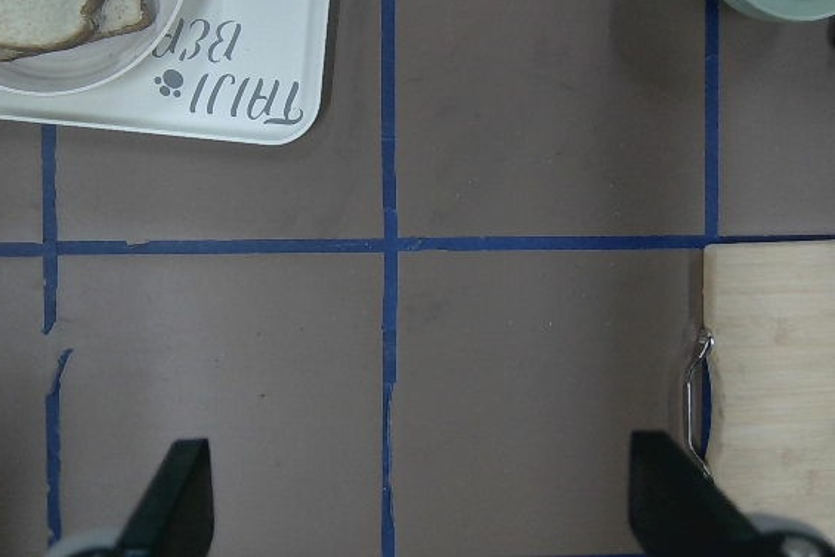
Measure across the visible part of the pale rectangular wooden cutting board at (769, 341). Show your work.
Actual size ~ 19.5 cm
Opposite edges: (769, 244), (769, 513)
Size in pixels = 513 - 244 = 269 px
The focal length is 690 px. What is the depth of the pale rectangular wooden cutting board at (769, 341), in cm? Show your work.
Distance from the camera = focal length * actual size / size in pixels = 690 * 19.5 / 269 = 50.0 cm
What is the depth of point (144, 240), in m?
0.490
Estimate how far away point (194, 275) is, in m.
0.492
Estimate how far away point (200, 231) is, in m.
0.492
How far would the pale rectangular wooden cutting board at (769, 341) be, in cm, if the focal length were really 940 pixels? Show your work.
Distance from the camera = focal length * actual size / size in pixels = 940 * 19.5 / 269 = 68.1 cm
